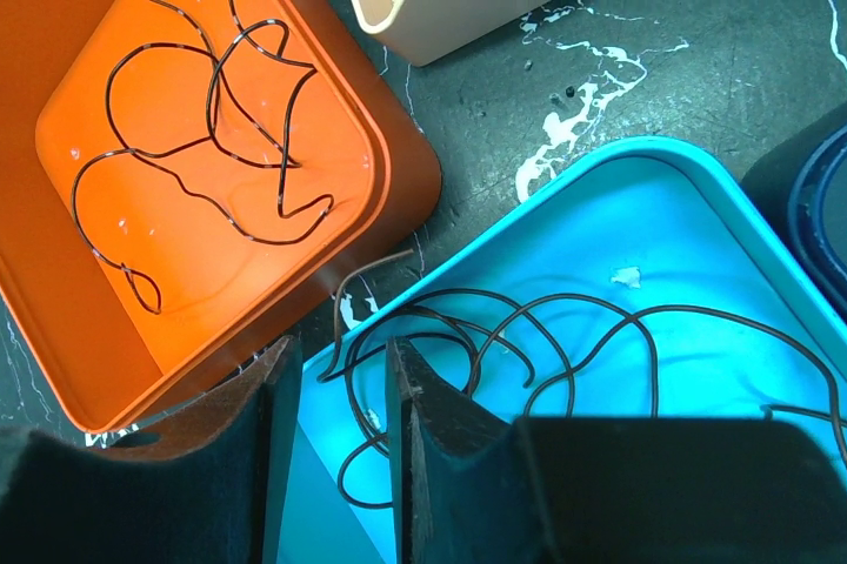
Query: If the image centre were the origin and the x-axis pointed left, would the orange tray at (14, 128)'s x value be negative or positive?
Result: Positive
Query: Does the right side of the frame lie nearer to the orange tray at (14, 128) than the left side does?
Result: No
